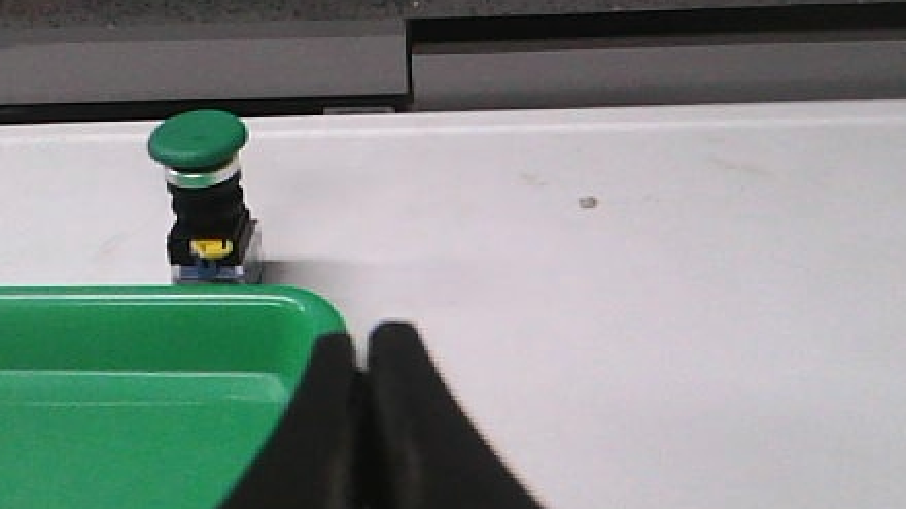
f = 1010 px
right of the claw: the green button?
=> no
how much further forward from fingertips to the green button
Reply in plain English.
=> 259 mm from the fingertips.
